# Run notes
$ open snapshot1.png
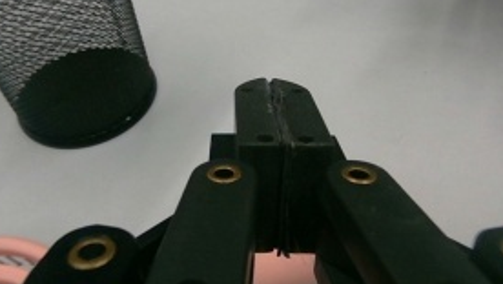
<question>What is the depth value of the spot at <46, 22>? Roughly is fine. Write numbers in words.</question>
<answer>seventeen centimetres</answer>
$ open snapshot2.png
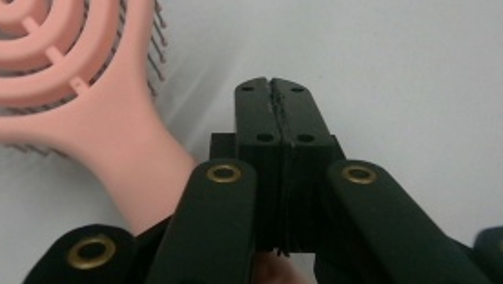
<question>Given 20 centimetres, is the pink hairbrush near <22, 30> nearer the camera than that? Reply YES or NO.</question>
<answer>YES</answer>
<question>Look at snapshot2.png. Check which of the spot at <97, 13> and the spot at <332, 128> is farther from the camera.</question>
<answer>the spot at <332, 128></answer>
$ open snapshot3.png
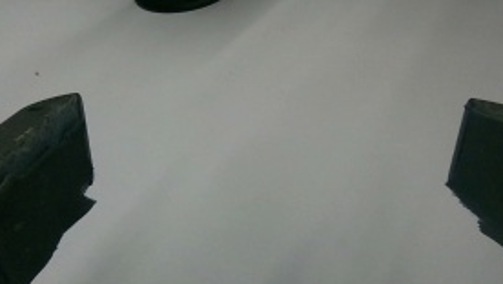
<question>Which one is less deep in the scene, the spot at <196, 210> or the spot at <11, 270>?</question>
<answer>the spot at <11, 270></answer>
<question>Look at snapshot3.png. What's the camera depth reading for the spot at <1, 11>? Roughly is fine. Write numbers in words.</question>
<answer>thirty-three centimetres</answer>
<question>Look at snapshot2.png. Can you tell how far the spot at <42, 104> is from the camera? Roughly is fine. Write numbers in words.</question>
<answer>nine centimetres</answer>
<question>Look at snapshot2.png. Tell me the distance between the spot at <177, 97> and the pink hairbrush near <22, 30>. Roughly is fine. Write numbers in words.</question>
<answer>five centimetres</answer>
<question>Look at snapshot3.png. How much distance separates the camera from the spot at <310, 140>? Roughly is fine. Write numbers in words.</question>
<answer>nineteen centimetres</answer>
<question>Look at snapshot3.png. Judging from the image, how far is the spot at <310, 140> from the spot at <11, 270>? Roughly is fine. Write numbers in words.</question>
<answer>fourteen centimetres</answer>
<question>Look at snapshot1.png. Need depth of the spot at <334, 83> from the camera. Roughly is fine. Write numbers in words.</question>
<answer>twenty-four centimetres</answer>
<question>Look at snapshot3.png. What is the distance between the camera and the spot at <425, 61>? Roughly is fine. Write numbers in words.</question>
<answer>twenty-three centimetres</answer>
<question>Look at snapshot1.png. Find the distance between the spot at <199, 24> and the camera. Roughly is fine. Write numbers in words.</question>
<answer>twenty-nine centimetres</answer>
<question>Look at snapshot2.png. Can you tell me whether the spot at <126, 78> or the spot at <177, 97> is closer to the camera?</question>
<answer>the spot at <126, 78></answer>
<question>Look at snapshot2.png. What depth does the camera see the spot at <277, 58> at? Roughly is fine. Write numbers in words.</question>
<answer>thirteen centimetres</answer>
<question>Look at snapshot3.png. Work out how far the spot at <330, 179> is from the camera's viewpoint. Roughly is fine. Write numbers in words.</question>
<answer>seventeen centimetres</answer>
